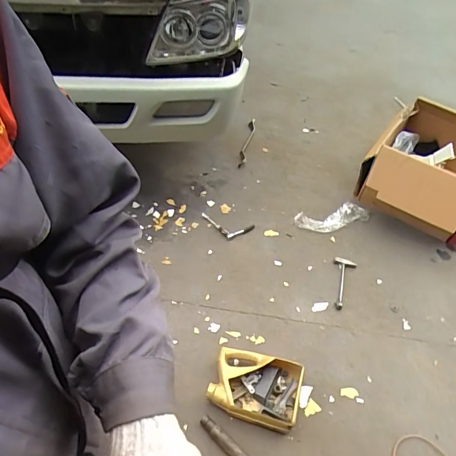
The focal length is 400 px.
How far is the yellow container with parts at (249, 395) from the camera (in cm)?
131.8
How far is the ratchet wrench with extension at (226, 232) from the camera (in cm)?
178.2
